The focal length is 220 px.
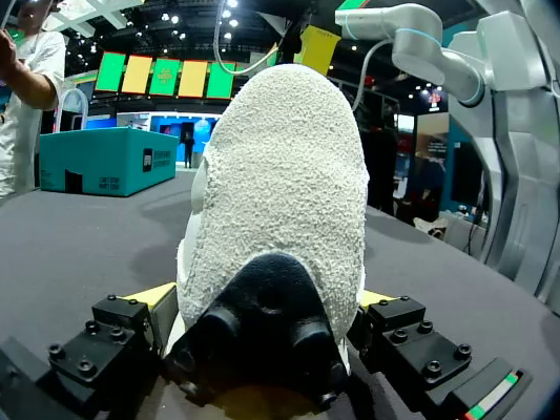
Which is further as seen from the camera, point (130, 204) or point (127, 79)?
point (127, 79)

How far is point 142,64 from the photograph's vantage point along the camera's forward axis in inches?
161.15

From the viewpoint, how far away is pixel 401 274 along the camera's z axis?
0.692 feet

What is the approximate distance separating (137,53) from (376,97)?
19.535ft

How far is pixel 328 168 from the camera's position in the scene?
71 millimetres

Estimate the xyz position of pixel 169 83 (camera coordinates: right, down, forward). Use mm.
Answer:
(-2819, -3300, 4577)

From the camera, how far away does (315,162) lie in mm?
71

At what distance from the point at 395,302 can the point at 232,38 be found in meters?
6.327

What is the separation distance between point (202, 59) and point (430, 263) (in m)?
6.300

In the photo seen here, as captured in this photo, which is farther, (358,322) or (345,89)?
(345,89)

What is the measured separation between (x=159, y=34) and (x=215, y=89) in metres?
2.447

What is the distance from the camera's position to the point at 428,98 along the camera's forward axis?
11.899 feet

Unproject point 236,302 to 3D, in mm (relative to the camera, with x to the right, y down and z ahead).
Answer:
(-12, 26, 58)

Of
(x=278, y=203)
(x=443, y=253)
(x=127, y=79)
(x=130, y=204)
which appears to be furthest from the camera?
(x=127, y=79)

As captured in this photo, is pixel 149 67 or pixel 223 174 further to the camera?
pixel 149 67

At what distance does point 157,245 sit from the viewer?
207mm

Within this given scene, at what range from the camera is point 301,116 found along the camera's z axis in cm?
7.3

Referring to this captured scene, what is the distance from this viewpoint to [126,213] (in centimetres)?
28.0

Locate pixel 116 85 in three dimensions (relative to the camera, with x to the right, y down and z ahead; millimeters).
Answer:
(-4173, -3232, 3889)

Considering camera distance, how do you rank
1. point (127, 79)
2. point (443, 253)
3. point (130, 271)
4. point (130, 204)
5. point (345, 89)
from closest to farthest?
1. point (130, 271)
2. point (443, 253)
3. point (130, 204)
4. point (345, 89)
5. point (127, 79)

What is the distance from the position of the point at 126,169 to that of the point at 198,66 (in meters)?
5.895

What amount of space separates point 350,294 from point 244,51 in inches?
249.11

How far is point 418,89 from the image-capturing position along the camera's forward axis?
378.0 cm
